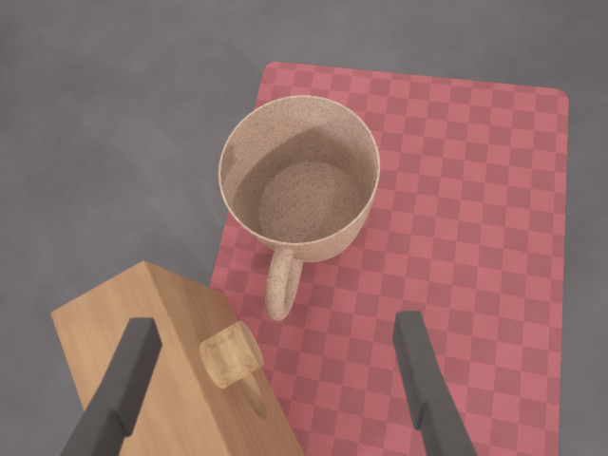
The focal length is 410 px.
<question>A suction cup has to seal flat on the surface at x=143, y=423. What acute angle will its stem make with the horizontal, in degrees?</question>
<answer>90</answer>
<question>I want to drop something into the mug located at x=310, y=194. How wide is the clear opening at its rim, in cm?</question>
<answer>8.0</answer>
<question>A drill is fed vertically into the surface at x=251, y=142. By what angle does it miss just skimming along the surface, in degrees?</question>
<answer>3</answer>
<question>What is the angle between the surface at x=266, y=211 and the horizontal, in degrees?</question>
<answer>0</answer>
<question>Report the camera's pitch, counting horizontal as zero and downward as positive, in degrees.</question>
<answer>73</answer>
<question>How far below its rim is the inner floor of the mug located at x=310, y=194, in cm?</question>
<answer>6.8</answer>
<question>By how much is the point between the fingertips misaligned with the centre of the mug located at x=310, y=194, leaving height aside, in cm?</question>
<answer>8.2</answer>
